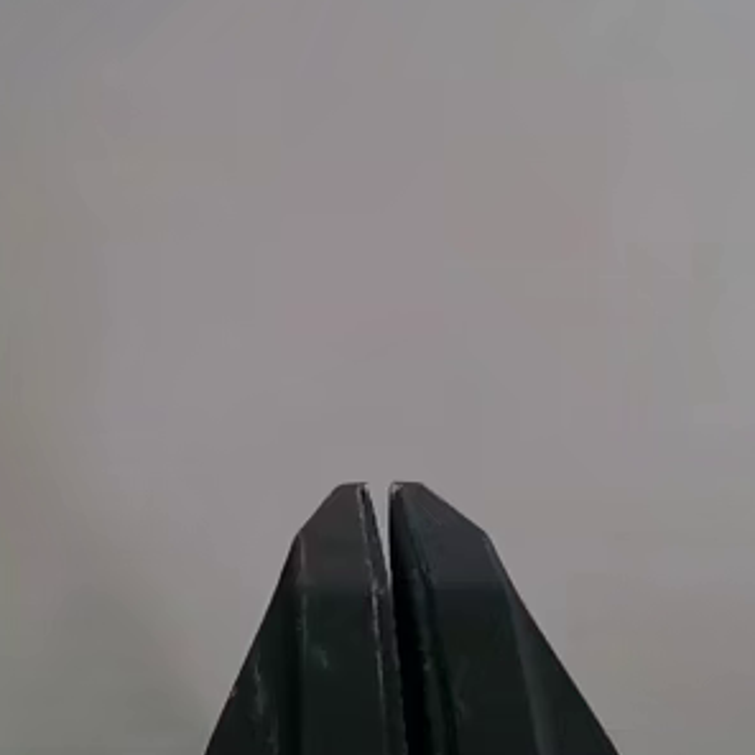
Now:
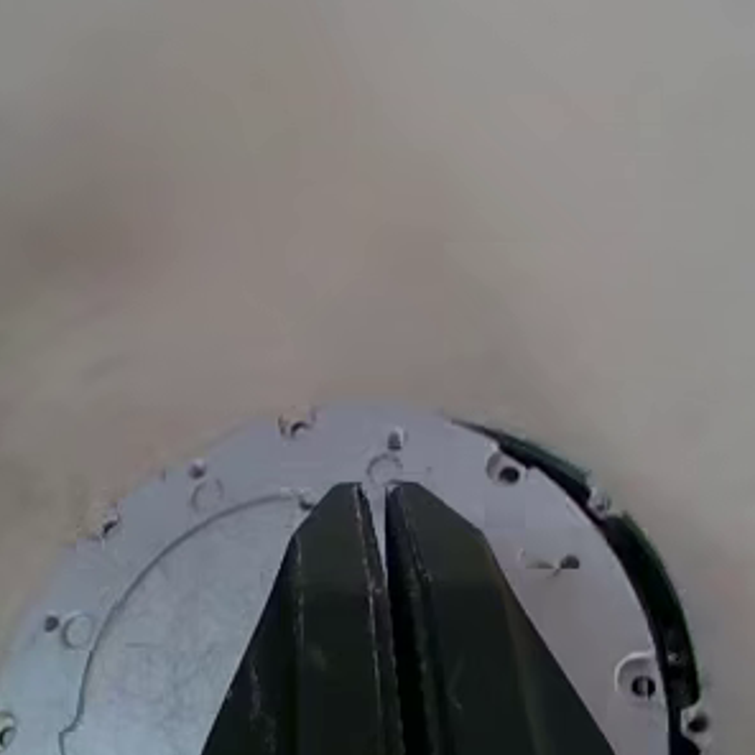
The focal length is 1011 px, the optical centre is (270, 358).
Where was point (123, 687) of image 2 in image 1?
out of view
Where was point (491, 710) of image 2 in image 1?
on the gripper
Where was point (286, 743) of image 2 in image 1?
on the gripper
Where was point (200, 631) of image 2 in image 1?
out of view
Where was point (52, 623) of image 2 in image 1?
out of view
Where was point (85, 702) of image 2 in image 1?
out of view
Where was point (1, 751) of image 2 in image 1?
out of view
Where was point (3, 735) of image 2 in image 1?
out of view
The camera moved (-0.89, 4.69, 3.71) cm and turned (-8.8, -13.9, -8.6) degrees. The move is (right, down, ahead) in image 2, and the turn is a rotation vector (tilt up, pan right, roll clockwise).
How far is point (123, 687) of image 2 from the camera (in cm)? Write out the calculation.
In image 1: out of view, so can't triangulate
Depth ≈ 11.6 cm
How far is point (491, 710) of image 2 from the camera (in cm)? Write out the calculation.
In image 1: it moves with the camera, so can't triangulate
Depth ≈ 6.7 cm
